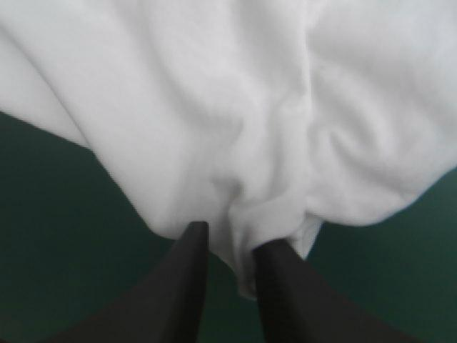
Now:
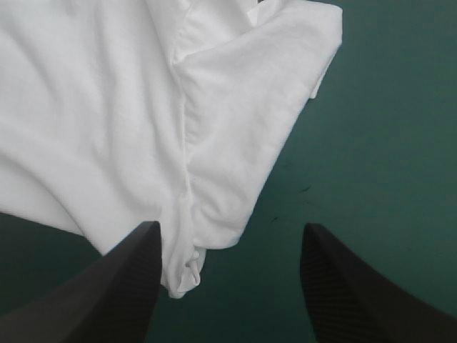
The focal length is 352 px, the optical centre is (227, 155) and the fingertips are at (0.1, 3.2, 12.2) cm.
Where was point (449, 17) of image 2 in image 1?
out of view
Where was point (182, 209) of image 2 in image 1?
[289, 130]
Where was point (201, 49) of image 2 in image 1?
out of view
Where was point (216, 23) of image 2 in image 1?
out of view
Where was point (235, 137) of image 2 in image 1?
out of view
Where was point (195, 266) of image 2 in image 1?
[299, 249]
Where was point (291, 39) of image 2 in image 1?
out of view
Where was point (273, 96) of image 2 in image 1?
out of view
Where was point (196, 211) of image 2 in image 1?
[320, 139]
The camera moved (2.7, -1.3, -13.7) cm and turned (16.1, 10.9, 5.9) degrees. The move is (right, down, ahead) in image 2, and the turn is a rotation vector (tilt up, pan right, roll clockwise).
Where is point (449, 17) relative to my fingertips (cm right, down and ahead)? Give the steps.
Match in image 1: out of view, so can't triangulate
Depth: about 25.8 cm
Right of the camera: about 16.1 cm
Down from the camera: about -10.0 cm
From the fingertips = (right, down, depth) - fingertips = (16.1, -10.0, 25.8) - (0.1, 3.2, 12.2) = (16.0, -13.2, 13.6) cm
Would the fingertips close on that exact spot? no
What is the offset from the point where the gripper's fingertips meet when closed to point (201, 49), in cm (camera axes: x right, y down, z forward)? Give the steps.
Match in image 1: out of view, so can't triangulate
Depth: about 25.0 cm
Right of the camera = (x - centre x) * depth / focal length = (201 - 227) * 25.0 / 352 = -1.8 cm
Down from the camera = (y - centre y) * depth / focal length = (49 - 155) * 25.0 / 352 = -7.5 cm
From the fingertips = (right, down, depth) - fingertips = (-1.8, -7.5, 25.0) - (0.1, 3.2, 12.2) = (-1.9, -10.7, 12.8) cm
Would the fingertips close on that exact spot? no
